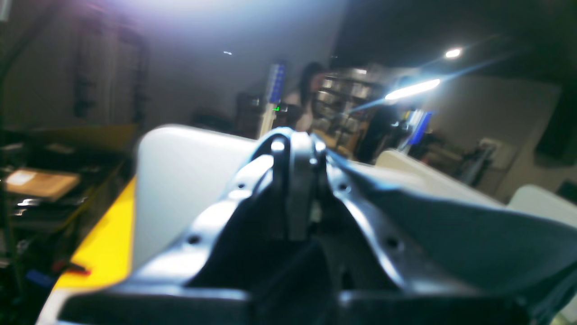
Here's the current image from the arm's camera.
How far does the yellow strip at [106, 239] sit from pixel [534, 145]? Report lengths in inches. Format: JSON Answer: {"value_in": 183.3}
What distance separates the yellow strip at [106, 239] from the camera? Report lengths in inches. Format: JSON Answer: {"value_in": 29.1}
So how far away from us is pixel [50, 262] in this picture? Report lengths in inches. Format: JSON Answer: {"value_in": 24.9}
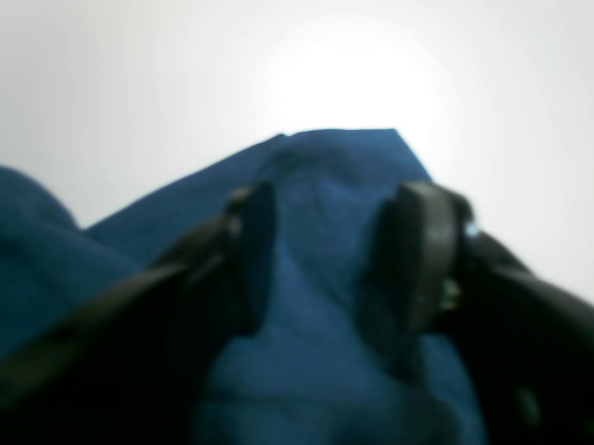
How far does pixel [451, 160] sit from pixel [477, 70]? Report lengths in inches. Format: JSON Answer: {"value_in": 1.4}
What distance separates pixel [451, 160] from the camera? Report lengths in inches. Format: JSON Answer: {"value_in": 4.7}
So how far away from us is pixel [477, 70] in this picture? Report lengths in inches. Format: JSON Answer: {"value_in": 4.8}
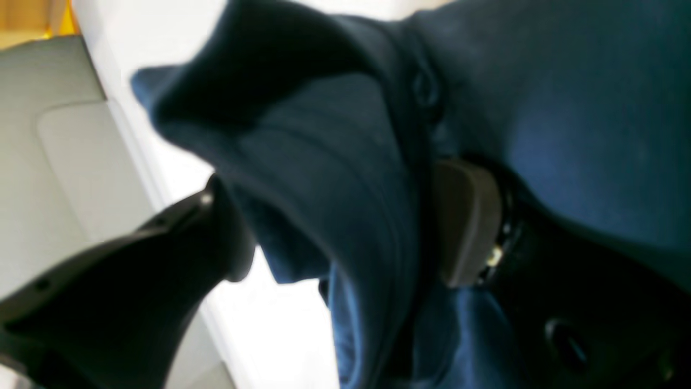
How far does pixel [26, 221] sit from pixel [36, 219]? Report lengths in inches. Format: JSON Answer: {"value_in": 0.4}
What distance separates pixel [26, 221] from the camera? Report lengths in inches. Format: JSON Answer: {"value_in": 15.6}
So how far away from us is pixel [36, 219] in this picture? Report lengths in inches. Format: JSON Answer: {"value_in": 15.9}
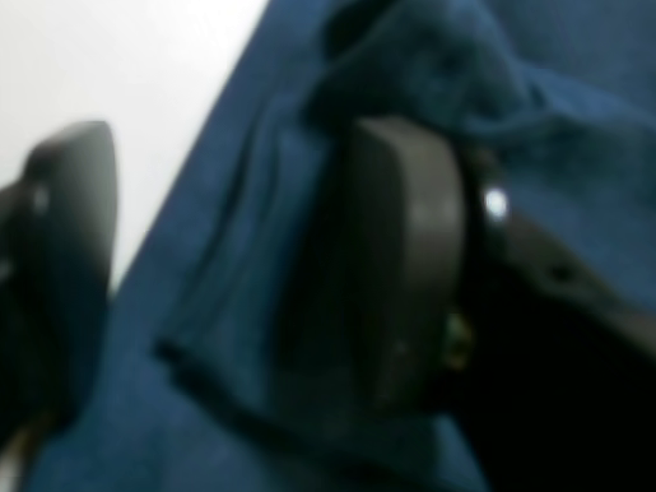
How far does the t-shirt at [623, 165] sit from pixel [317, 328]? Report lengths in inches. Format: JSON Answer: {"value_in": 2.6}
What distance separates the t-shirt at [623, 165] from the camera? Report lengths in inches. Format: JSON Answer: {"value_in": 5.4}
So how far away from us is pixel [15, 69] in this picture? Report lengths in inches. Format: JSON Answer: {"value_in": 4.6}
